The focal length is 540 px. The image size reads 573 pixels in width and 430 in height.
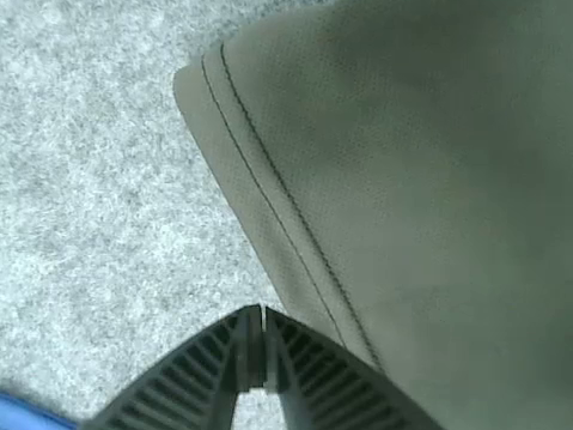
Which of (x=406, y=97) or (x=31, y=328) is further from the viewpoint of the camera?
(x=31, y=328)

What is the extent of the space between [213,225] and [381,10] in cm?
8.6

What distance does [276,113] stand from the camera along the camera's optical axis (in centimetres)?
17.3

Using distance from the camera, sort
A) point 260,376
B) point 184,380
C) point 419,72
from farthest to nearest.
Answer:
point 419,72
point 260,376
point 184,380

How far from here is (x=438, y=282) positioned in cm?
17.8

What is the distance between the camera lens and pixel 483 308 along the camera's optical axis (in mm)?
178

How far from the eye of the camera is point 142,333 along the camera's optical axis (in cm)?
19.3

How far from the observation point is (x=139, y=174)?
0.605 feet

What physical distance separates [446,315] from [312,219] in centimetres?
5.5

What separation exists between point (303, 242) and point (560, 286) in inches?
3.36

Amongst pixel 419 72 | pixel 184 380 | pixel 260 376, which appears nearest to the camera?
pixel 184 380

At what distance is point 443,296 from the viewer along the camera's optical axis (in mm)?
178

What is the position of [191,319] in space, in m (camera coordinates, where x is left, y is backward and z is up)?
(0.033, -0.190, -0.037)

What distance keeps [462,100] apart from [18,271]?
0.161 metres

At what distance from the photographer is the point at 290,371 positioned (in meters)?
0.106

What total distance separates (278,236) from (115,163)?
0.061m

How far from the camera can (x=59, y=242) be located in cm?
19.0

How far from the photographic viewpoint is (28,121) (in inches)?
7.29

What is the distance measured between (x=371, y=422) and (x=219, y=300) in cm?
10.5

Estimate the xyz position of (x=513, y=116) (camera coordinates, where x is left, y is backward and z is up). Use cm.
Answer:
(-7.0, -16.7, 3.0)

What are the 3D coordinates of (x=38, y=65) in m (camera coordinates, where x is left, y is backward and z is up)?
(0.082, -0.182, 0.049)

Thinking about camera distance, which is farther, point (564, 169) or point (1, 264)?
point (1, 264)

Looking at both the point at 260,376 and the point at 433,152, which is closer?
the point at 260,376
